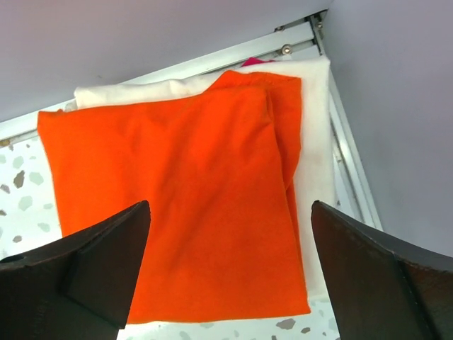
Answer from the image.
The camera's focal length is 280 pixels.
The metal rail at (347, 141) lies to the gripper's right.
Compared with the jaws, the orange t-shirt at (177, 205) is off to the left.
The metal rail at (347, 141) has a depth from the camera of 0.330 m.
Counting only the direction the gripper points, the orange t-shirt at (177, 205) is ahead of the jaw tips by 0.056 m.
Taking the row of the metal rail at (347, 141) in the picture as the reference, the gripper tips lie below it.
